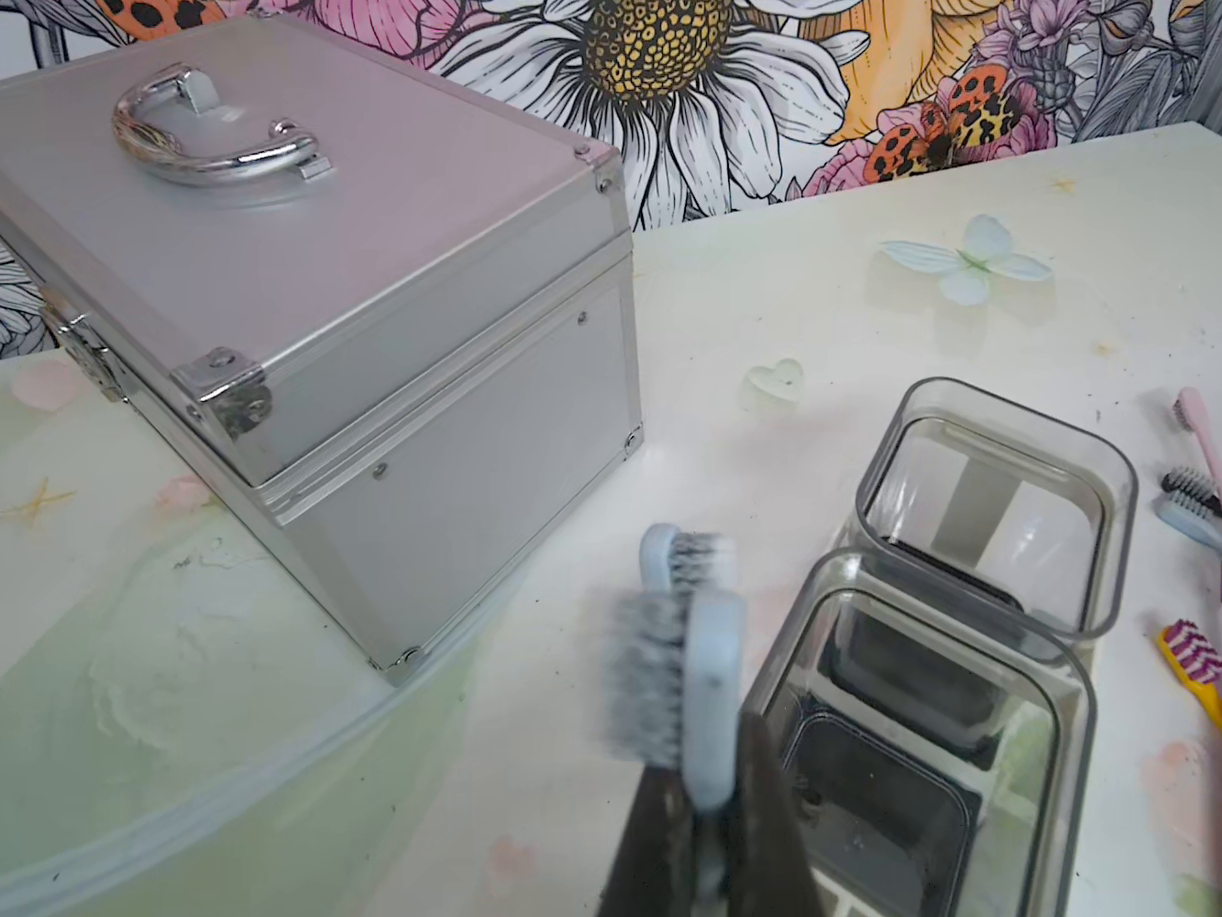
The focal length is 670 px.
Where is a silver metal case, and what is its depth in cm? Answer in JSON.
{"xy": [328, 258], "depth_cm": 20.7}
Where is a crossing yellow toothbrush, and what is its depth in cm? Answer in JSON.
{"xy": [1195, 662], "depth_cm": 27.6}
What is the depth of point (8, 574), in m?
0.311
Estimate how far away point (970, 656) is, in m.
0.192
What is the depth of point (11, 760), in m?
0.258
